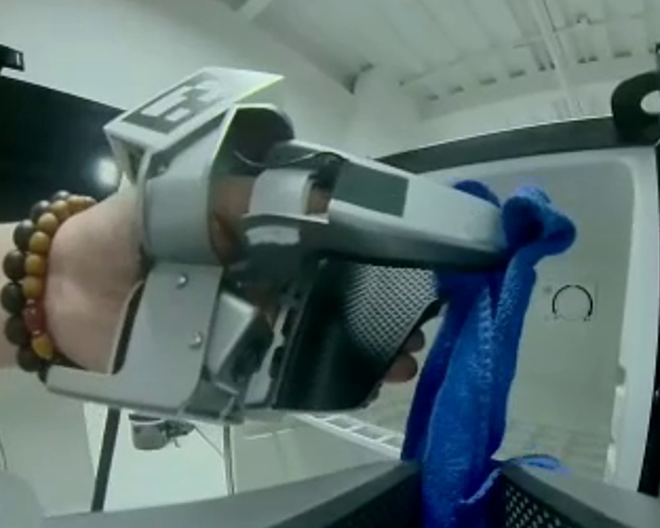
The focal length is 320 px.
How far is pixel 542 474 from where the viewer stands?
70 millimetres

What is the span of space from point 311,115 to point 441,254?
2.276 metres

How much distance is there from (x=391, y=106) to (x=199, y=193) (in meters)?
2.592

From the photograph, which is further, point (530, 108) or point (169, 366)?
point (530, 108)

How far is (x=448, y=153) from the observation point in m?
0.192

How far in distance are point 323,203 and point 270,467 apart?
1.230 feet

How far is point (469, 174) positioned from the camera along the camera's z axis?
0.178 m

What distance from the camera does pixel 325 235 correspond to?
4.57 inches

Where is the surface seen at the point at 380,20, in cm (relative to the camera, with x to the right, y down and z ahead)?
(19.7, -156.2, 184.9)

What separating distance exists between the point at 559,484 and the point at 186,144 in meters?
0.169

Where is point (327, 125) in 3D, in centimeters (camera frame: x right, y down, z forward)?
(-5.2, -94.6, 223.3)

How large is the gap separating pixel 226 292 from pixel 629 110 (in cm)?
18.9

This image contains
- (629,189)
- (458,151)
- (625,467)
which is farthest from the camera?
(458,151)

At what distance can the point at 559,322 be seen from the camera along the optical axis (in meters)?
0.276

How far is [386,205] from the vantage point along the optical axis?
0.112 metres

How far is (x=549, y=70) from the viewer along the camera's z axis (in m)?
1.712

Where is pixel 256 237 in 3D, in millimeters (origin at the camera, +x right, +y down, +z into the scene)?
(-27, -10, 124)

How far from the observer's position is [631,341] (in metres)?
0.097

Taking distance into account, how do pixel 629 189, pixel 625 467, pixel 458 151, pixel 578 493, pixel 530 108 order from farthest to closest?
1. pixel 530 108
2. pixel 458 151
3. pixel 629 189
4. pixel 625 467
5. pixel 578 493

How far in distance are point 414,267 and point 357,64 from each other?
2654 millimetres

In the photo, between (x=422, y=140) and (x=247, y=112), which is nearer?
(x=247, y=112)

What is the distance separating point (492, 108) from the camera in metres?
2.094

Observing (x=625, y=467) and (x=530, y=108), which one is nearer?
(x=625, y=467)
